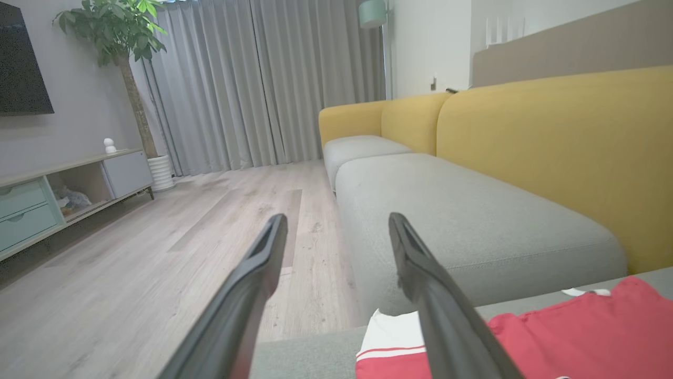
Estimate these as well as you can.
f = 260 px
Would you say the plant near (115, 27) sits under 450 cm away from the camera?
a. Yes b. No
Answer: a.
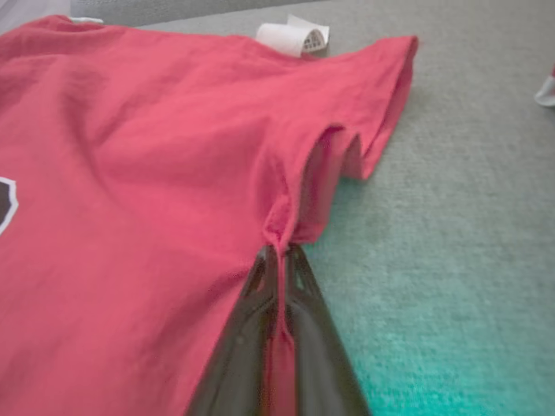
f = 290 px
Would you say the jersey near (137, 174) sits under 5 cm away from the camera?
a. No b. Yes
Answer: a.
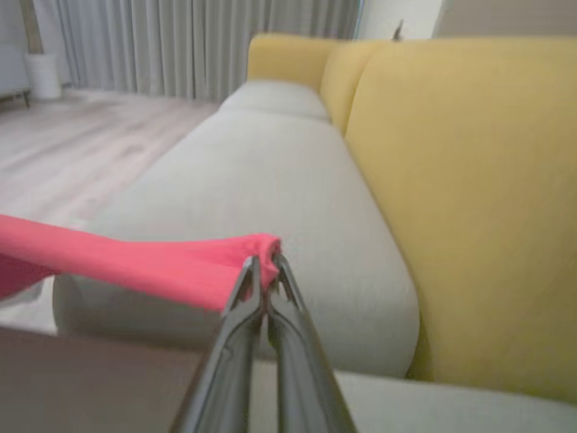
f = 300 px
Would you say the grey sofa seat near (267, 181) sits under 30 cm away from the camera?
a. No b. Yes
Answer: a.
